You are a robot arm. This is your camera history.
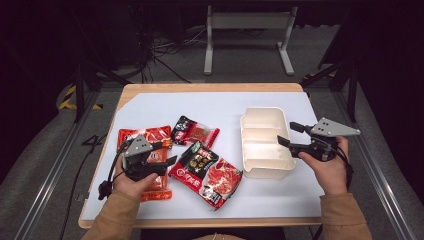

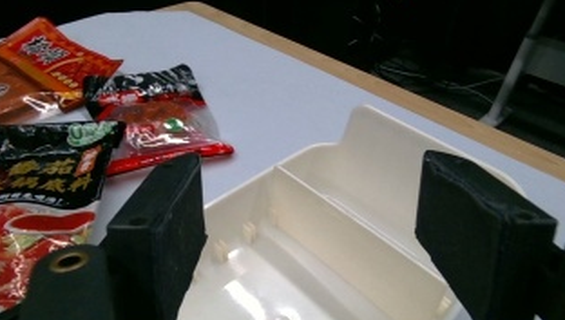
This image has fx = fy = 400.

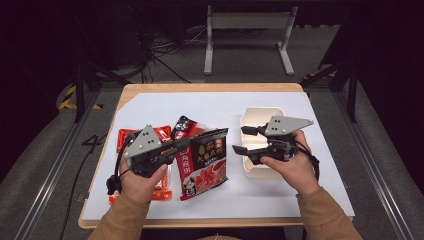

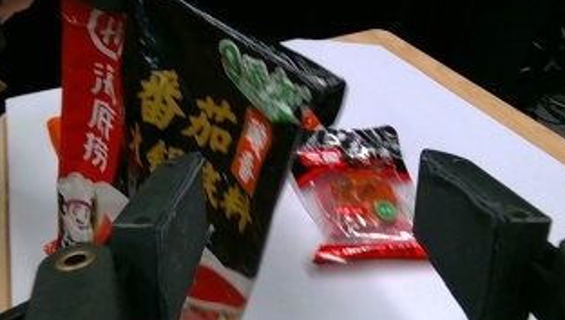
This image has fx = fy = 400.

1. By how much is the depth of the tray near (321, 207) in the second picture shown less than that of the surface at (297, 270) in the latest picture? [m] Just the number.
0.056
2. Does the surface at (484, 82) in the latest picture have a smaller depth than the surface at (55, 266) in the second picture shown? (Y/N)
N
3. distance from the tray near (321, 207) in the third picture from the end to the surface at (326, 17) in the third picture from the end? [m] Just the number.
1.533
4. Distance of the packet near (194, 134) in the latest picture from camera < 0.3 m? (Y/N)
Y
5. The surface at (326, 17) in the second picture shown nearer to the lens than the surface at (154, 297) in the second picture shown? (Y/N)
N
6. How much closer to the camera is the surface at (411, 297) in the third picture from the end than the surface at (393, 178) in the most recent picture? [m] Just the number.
0.148
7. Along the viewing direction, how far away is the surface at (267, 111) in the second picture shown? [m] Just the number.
0.424
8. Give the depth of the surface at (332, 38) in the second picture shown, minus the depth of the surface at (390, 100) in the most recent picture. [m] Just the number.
1.198
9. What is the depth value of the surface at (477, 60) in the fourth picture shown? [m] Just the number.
1.529
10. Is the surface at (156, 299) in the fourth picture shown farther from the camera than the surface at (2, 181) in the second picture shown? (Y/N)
N
